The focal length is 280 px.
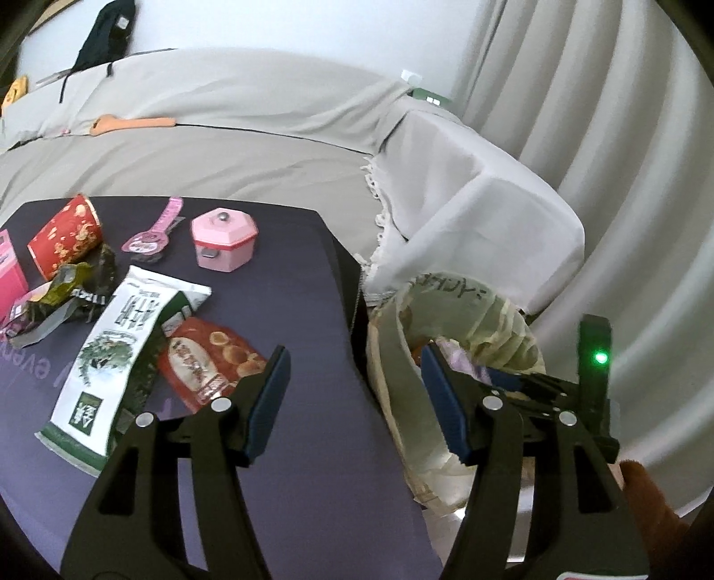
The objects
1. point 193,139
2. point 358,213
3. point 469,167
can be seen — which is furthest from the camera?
point 193,139

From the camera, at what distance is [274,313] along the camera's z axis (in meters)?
0.22

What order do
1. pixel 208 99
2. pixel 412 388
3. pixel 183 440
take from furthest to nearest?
pixel 208 99 → pixel 412 388 → pixel 183 440

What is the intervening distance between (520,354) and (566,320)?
0.21 m

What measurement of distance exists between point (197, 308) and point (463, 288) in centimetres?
30.9

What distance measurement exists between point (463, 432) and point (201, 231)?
0.25 m

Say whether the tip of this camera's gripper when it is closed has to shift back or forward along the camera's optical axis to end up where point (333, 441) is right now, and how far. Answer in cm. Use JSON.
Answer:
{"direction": "forward", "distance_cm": 2.7}

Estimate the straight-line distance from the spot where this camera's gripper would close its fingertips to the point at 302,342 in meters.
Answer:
0.09

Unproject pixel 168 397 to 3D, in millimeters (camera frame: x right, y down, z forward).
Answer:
(-123, 74, 140)

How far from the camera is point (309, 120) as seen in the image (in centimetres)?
73.2

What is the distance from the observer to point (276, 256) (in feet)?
0.91

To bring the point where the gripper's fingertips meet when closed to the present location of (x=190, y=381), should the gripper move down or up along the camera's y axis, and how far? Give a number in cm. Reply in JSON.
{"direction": "down", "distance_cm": 2.4}

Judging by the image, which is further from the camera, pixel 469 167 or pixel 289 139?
pixel 289 139

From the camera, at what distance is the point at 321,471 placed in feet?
0.46

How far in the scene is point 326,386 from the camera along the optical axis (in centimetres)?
18.6

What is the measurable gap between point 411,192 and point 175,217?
0.40 metres

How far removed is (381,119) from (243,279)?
74.2 centimetres

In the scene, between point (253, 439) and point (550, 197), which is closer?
point (253, 439)

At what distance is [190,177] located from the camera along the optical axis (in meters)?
0.41

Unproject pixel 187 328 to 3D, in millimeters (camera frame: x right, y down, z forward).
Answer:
(-114, 29, 162)

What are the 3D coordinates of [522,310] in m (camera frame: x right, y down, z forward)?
(0.365, 0.054, 0.517)

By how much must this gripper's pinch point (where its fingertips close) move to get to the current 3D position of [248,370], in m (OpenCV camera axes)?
(-0.069, 0.020, 0.033)

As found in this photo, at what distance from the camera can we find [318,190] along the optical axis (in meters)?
0.50

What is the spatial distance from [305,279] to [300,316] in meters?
0.05

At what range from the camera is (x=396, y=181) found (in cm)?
57.3

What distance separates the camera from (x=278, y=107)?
693 mm

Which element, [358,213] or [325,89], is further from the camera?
[325,89]
